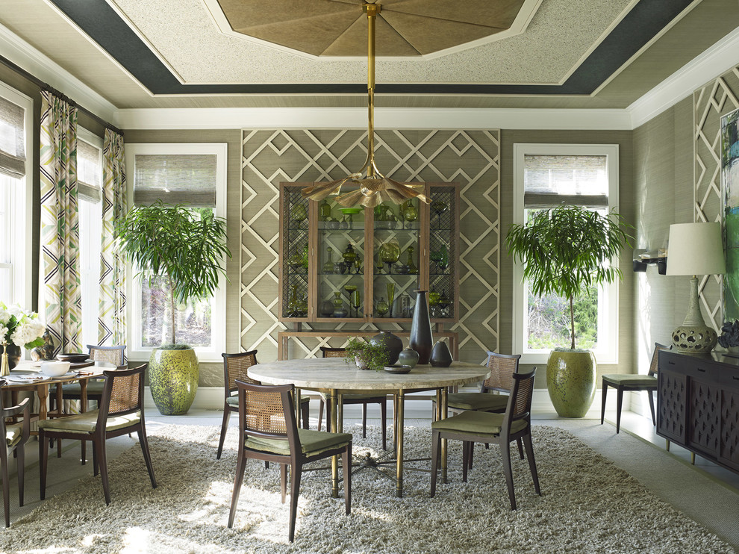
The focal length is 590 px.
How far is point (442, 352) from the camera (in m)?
3.85
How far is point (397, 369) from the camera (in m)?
3.46
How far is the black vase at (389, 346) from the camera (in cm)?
372.1
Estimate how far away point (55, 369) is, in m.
3.52
